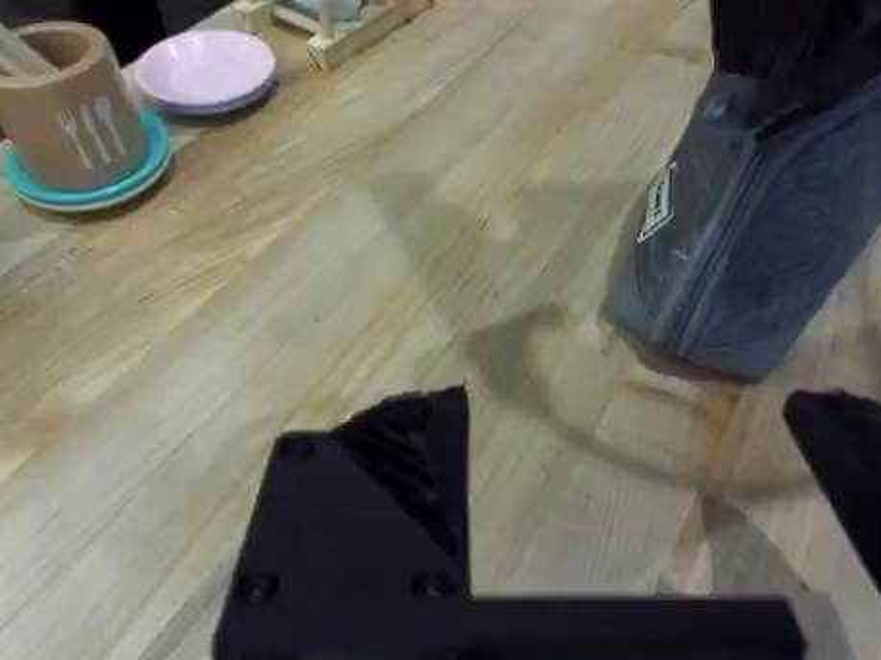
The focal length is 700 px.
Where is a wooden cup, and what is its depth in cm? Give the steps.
Position in the image: (64, 112)
Edges: (7, 135), (122, 77)
Size in pixels = √((122 - 7)² + (135 - 77)²) = 129 px
Real size ≈ 5.8 cm
Distance = focal length · real size / size in pixels = 700 · 5.8 / 129 = 31.5 cm
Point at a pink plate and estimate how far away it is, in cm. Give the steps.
Position in the image: (200, 68)
Edges: (135, 69), (273, 69)
Size in pixels = 273 - 135 = 138 px
Real size ≈ 7.9 cm
Distance = focal length · real size / size in pixels = 700 · 7.9 / 138 = 40.1 cm
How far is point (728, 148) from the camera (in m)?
0.254
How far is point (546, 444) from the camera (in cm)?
28.0
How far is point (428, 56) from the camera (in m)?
0.447
